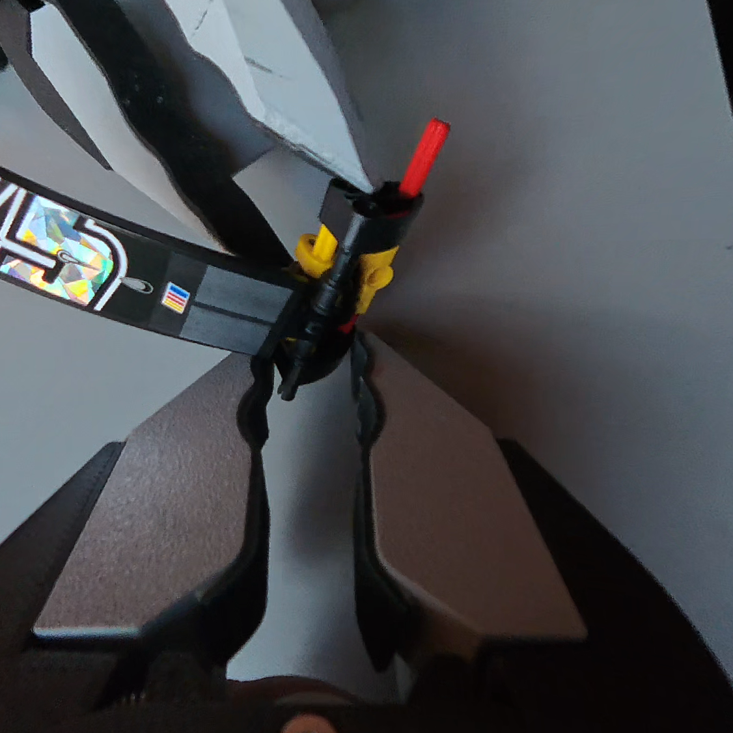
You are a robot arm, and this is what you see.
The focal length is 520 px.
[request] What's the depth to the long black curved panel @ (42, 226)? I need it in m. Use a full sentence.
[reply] Seen from the camera, the long black curved panel @ (42, 226) lies at a depth of 0.086 m.
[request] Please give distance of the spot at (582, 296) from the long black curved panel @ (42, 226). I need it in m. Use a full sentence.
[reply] A string stretched from the spot at (582, 296) to the long black curved panel @ (42, 226) would measure 0.130 m.
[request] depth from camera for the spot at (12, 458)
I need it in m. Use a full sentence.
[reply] The camera sees the spot at (12, 458) at a depth of 0.167 m.
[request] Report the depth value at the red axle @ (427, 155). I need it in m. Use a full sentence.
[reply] The distance from the camera to the red axle @ (427, 155) is 0.107 m.
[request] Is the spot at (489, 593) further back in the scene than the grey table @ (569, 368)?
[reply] Nope.
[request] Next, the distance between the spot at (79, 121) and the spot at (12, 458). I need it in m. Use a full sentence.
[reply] The 3D distance between the spot at (79, 121) and the spot at (12, 458) comes to 0.111 m.
